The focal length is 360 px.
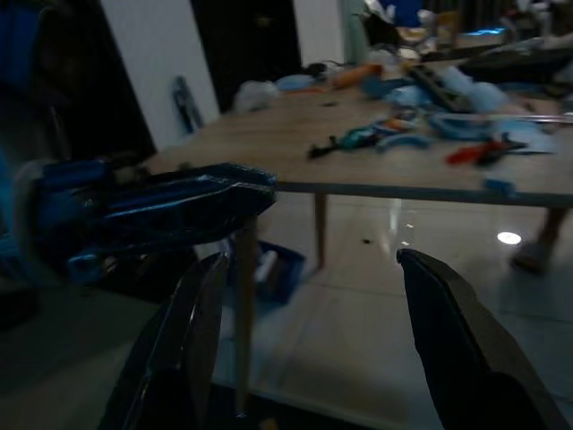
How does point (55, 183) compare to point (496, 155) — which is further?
point (496, 155)

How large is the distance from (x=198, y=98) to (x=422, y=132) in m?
0.826

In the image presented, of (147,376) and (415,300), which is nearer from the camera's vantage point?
(147,376)

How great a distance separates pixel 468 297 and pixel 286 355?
100.3 centimetres

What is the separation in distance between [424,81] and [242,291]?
21.57 inches

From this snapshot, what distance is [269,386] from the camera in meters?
0.937

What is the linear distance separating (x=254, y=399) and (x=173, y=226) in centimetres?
90.7

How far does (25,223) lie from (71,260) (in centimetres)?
2.3

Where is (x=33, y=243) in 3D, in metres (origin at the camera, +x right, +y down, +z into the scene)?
(-0.104, 0.014, 0.150)

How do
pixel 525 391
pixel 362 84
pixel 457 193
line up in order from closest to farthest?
1. pixel 525 391
2. pixel 457 193
3. pixel 362 84

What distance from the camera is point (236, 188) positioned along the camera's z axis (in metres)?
0.141

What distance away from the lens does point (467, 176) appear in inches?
16.39

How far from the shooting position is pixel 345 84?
0.864 m

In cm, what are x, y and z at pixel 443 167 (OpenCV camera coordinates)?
(19.4, -5.2, 44.4)

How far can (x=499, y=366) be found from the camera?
0.213ft

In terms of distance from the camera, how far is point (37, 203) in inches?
5.89

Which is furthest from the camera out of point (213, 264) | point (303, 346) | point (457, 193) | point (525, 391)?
point (303, 346)

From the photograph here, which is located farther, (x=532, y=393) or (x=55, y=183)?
(x=55, y=183)

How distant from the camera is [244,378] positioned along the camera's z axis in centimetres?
87.3

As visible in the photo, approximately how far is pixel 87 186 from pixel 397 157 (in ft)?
1.362

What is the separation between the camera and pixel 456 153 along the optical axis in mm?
467

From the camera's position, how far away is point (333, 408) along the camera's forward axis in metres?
0.865

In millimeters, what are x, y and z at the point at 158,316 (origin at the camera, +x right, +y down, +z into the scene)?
(-28, 24, 81)
